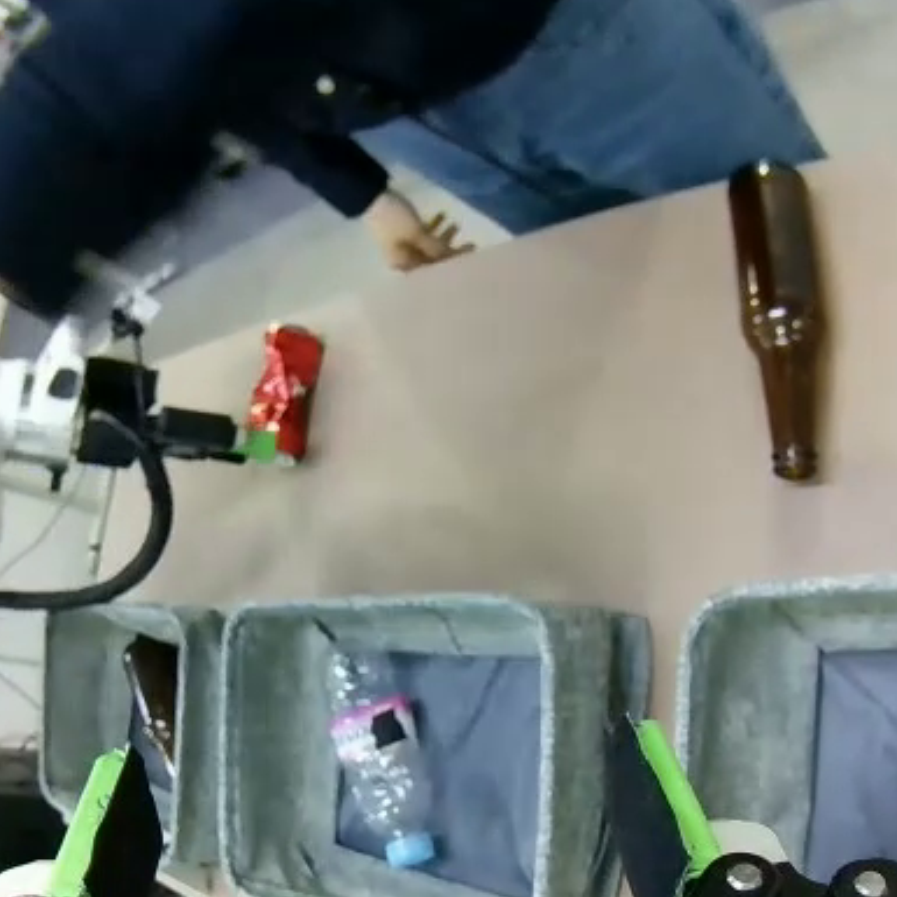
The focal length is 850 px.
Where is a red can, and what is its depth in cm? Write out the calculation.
Location: (287, 385)
Endpoints: (256, 388), (313, 399)
Span in pixels = sqrt((313 - 256)^2 + (399 - 388)^2) = 58 px
Physical span: about 5.4 cm
Distance = focal length * physical span / span in pixels = 850 * 5.4 / 58 = 79.1 cm
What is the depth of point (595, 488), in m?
0.543
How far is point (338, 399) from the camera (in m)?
0.763
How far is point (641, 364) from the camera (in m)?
0.531
